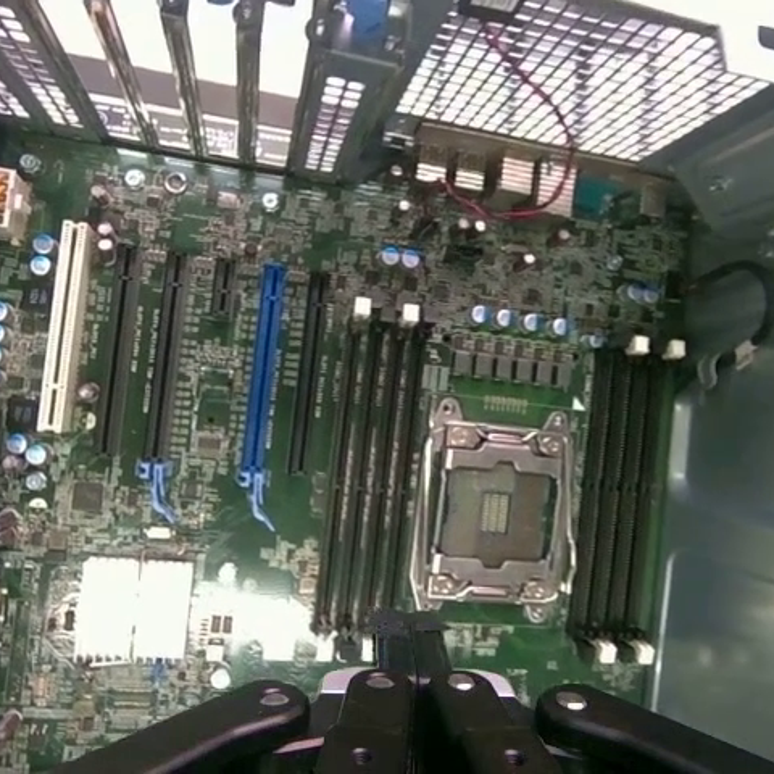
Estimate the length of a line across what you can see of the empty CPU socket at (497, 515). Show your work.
Physical size: about 8.4 cm
Edge pixels: (488, 602), (507, 426)
Size in pixels = sqrt((507 - 488)^2 + (602 - 426)^2) = 177 px
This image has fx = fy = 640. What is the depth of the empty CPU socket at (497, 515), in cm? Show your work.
Depth = focal length * physical size / size in pixels = 640 * 8.4 / 177 = 30.4 cm
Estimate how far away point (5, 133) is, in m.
0.261
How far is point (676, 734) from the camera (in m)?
0.086
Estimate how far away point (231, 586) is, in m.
0.279
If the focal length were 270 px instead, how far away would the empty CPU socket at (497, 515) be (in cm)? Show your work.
Depth = focal length * physical size / size in pixels = 270 * 8.4 / 177 = 12.8 cm
